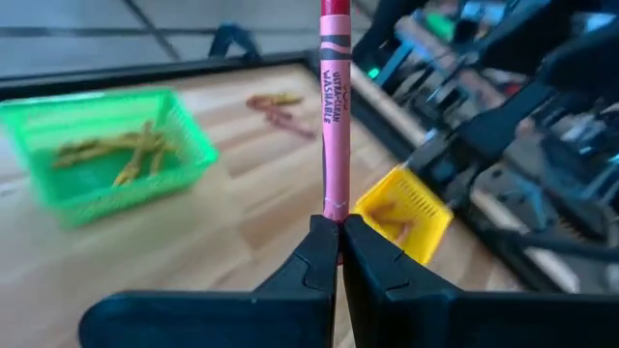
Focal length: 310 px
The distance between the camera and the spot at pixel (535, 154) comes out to 3241mm.
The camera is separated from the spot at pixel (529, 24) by 154mm.
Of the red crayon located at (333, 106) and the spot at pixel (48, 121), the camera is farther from the spot at pixel (48, 121).
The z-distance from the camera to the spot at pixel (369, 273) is 67mm.
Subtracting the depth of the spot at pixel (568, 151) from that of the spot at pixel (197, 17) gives 797mm.
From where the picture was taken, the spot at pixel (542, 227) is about 2758mm away.
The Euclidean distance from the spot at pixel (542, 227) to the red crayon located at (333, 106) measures 3396mm.
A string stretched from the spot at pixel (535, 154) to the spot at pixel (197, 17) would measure 3447mm.
